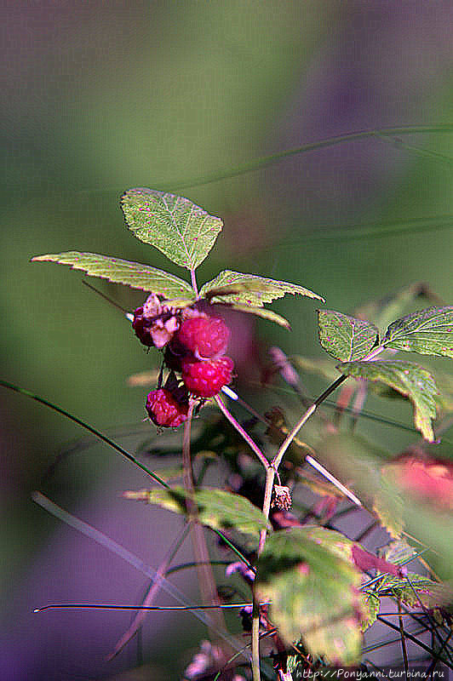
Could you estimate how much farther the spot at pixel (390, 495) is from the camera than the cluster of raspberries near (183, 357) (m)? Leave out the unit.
0.046
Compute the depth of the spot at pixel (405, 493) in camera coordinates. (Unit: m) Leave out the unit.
0.253
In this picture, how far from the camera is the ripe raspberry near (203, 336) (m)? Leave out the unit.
0.195
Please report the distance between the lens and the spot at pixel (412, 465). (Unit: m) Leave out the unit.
0.259
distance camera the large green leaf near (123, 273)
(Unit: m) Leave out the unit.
0.212
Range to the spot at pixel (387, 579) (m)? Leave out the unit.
0.228
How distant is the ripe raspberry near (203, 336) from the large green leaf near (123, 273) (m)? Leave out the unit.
0.033
